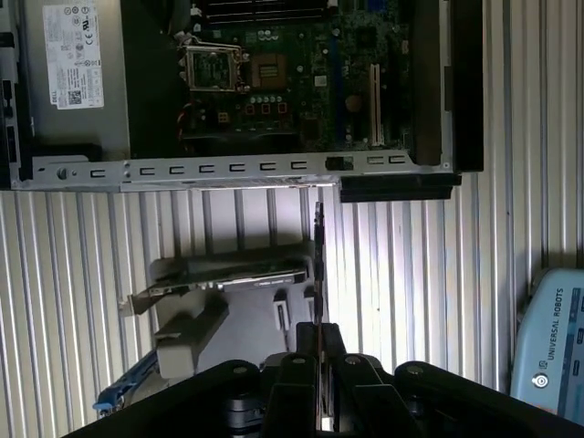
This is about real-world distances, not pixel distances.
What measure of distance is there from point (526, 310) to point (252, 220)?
12.86 inches

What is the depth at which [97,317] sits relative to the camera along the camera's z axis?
445mm

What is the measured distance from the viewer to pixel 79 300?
44.3 centimetres

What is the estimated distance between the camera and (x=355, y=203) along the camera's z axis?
0.421 meters

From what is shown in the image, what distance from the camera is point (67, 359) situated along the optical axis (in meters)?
0.451

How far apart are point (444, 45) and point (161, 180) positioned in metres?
0.223

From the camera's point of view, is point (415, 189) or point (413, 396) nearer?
point (413, 396)

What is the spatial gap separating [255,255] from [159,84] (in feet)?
0.684

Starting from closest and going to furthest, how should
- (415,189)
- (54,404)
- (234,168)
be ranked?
(234,168) → (415,189) → (54,404)

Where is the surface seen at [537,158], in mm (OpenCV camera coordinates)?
(282, -74, 410)

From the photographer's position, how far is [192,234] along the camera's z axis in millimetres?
433

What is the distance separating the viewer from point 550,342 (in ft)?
1.286

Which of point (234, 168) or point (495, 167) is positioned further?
point (495, 167)

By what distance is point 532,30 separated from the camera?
400 millimetres

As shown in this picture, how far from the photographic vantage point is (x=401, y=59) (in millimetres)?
396

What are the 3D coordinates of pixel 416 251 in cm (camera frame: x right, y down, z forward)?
(14.6, 3.3, 42.3)

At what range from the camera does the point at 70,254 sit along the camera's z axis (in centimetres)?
43.9

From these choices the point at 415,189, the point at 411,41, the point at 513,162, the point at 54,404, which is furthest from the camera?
the point at 54,404

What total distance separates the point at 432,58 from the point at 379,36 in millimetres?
144

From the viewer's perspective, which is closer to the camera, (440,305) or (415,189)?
(415,189)

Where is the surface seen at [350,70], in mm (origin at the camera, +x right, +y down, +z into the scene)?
(65, -169, 400)

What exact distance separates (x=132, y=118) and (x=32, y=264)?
28.7 cm

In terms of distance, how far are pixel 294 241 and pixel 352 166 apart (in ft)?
0.623
